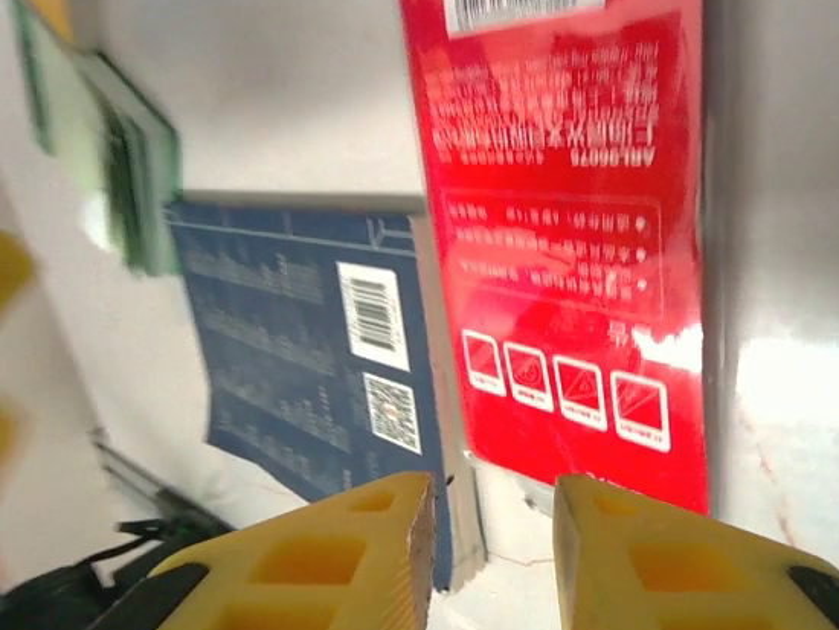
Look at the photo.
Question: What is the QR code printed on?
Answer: The dark blue item

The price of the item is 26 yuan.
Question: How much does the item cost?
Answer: The item costs 26 yuan.

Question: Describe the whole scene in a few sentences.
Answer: A glossy red packet with white printing lies on a pale surface beside a dark blue item bearing a barcode and a QR code. Something green is blurred at the upper left. Yellow gripper fingers reach in from the bottom edge.

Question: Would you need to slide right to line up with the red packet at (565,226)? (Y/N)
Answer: Y

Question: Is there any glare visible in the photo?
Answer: Yes, bright light reflects off the shiny red surface and the pale surface to its right.

